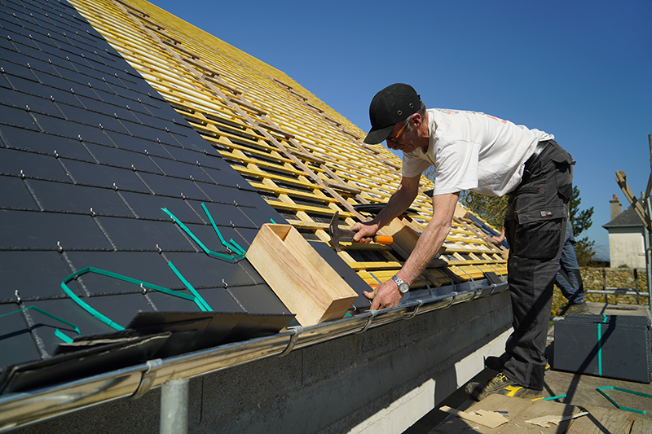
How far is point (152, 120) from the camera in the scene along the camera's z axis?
8.84ft

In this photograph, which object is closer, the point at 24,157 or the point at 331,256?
the point at 24,157

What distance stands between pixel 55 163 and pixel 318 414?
1.78 metres

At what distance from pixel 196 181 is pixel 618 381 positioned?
13.6 feet

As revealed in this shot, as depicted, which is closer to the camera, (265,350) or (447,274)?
(265,350)

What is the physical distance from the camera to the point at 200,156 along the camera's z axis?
2607 millimetres

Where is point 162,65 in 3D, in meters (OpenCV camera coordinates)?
(-1.82, -1.69, 4.28)

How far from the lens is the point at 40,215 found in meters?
1.43

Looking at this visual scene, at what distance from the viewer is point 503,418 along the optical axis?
7.80 ft

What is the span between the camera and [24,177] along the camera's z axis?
1555mm

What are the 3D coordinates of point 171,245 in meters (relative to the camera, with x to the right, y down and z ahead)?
(-0.68, 0.13, 1.70)

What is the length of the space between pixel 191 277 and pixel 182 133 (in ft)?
5.06

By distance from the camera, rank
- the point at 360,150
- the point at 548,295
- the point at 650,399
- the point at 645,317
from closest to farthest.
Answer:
1. the point at 548,295
2. the point at 650,399
3. the point at 645,317
4. the point at 360,150

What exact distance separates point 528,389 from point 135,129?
10.9 feet

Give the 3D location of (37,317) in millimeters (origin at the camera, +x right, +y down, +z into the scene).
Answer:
(-811, 284, 1082)

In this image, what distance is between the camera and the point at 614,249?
93.1ft

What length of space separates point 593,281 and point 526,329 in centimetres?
1364

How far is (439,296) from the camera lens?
2.65m

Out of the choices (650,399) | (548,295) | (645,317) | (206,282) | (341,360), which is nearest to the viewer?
(206,282)

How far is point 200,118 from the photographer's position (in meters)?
3.38

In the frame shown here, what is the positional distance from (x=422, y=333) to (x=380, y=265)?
876 millimetres

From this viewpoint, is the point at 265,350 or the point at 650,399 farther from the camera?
the point at 650,399

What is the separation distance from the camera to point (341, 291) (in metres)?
1.75
